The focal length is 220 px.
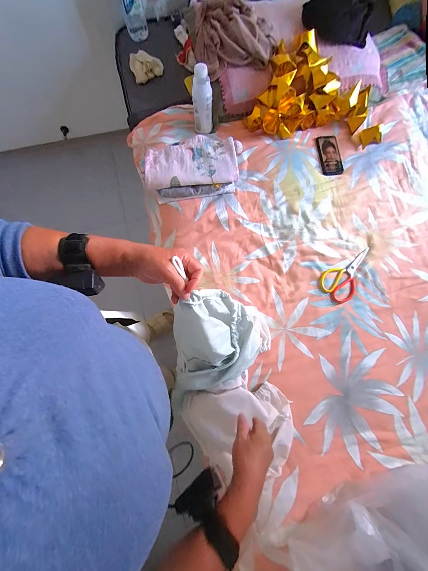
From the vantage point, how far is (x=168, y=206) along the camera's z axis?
0.729 m

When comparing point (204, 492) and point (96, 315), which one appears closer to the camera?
point (96, 315)

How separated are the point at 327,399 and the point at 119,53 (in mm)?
1347

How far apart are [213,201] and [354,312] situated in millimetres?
580

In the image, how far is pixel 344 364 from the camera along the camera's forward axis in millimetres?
672

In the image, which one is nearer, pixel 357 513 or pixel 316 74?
pixel 357 513

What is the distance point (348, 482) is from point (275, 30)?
4.564ft

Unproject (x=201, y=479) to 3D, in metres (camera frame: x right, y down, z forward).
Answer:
(-0.021, 0.309, 0.356)

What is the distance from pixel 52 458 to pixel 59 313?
0.116 metres

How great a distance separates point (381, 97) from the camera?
2.732ft

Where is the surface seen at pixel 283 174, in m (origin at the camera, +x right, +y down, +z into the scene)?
(0.242, -0.384, 0.774)

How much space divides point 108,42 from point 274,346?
1.385 meters

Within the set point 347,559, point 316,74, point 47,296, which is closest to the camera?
point 47,296

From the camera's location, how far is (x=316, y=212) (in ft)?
2.492

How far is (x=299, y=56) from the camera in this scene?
0.715 meters

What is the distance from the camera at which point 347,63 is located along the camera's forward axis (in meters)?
0.771

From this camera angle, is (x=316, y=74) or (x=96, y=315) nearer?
(x=96, y=315)

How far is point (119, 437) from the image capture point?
0.645 ft

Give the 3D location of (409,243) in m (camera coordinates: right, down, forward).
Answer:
(0.662, -0.140, 0.754)

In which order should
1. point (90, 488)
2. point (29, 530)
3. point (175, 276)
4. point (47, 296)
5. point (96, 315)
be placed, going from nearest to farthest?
point (29, 530) → point (90, 488) → point (47, 296) → point (96, 315) → point (175, 276)

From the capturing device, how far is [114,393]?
21.5 centimetres

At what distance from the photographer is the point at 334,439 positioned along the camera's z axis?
63.3 cm

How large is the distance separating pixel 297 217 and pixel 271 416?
1.983ft
